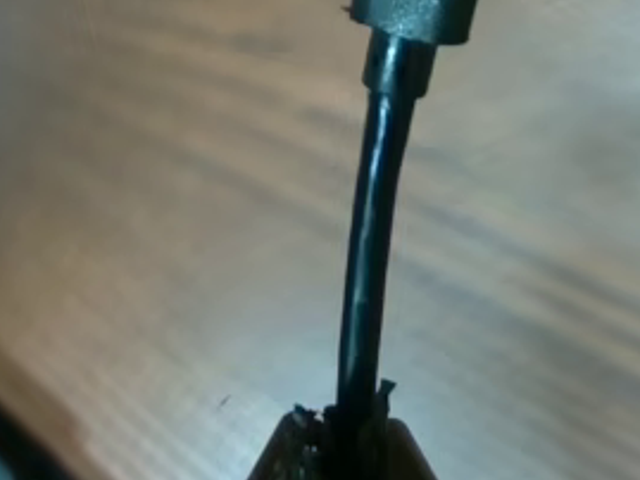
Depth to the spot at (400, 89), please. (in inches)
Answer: 3.3 in
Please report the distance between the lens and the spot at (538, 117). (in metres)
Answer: 0.258 m
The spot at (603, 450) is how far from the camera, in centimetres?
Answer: 26.2 cm
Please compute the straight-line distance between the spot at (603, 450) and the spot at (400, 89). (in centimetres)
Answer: 21.6 cm
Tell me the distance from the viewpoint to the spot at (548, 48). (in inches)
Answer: 10.0 in
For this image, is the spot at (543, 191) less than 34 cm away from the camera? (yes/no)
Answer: Yes
